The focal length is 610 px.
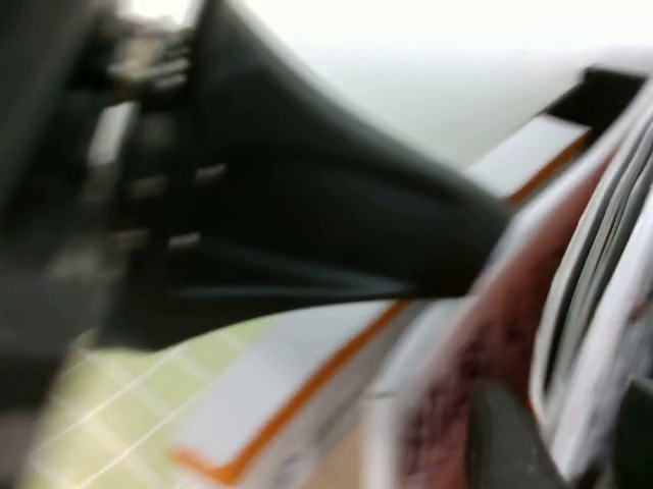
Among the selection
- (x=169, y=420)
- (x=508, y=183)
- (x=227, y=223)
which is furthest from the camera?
(x=169, y=420)

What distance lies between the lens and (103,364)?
517 millimetres

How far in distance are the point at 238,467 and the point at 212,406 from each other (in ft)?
0.050

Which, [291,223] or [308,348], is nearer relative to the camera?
[291,223]

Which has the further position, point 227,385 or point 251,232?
point 227,385

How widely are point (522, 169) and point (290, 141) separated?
0.426ft

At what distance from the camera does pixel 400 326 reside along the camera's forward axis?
0.177 metres

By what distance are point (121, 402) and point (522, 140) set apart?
377mm

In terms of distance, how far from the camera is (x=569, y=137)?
234 millimetres

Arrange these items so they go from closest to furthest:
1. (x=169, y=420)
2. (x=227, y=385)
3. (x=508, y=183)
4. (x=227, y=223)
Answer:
1. (x=227, y=223)
2. (x=227, y=385)
3. (x=508, y=183)
4. (x=169, y=420)

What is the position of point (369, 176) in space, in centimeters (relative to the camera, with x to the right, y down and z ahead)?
(1.0, -1.5, 12.2)

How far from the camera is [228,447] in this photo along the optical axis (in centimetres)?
13.3

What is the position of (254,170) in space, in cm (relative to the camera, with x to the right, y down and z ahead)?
(-1.2, -1.5, 11.4)

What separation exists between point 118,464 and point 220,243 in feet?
1.246

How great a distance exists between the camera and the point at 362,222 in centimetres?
12.5

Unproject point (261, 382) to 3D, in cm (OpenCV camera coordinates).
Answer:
(-1.3, 3.1, 14.6)

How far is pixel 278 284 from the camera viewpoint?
12.4 cm

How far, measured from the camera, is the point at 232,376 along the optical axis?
148mm

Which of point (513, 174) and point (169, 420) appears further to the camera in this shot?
point (169, 420)

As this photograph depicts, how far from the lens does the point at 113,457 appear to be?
0.447 metres

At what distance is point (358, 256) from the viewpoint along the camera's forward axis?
12.7 centimetres

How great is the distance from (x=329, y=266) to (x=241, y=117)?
0.116 feet
